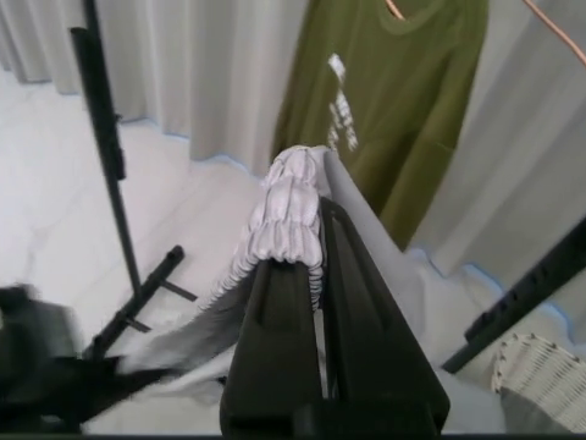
The surface at (94, 314) is how far from the camera in centimeters? Leave out the unit. 103.7
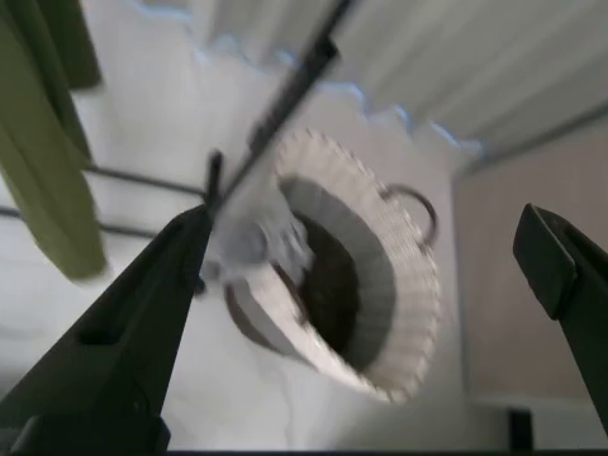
The surface at (219, 198) is how far from the camera in centimeters? Leave out the unit. 95.0
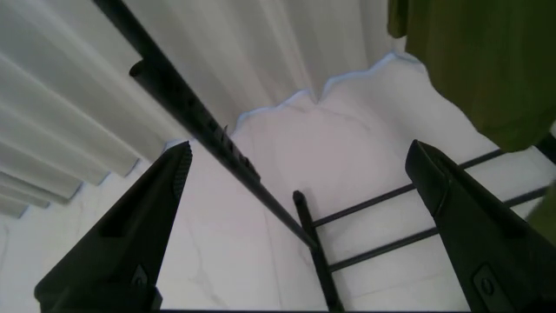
The surface at (123, 145) is how far from the camera in centimeters? Leave out the unit. 116.8
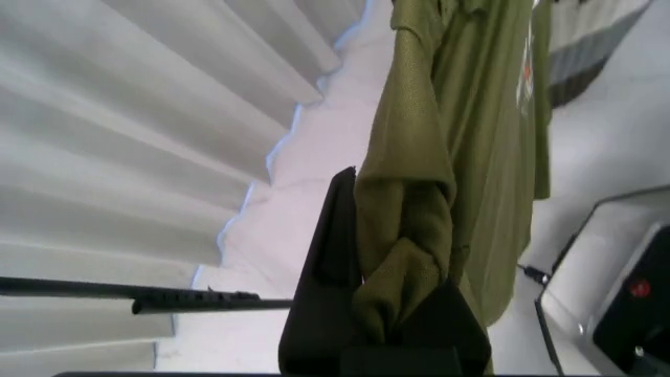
The surface at (600, 73) is how far from the camera in centimeters? Leave out the unit. 90.5
